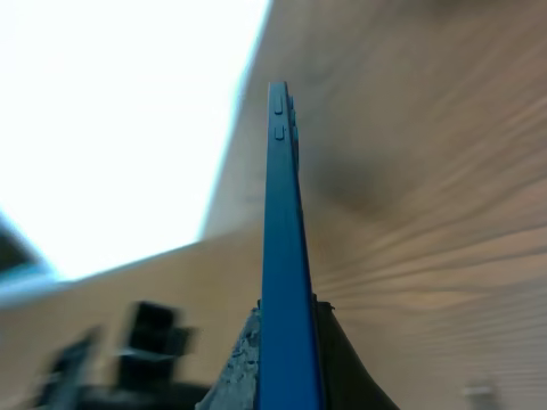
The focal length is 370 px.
### Answer this for the image: the spot at 79,31 closer to the camera than the spot at 144,75? Reply YES or NO.
YES

### Could you estimate how far the spot at 487,33 is from the camera?
~0.208 m

### How far does the spot at 487,33 sit from the spot at 463,162?
~0.078 m

### Which of the spot at 150,106 and the spot at 414,358 is at the greater distance from the camera?
the spot at 150,106

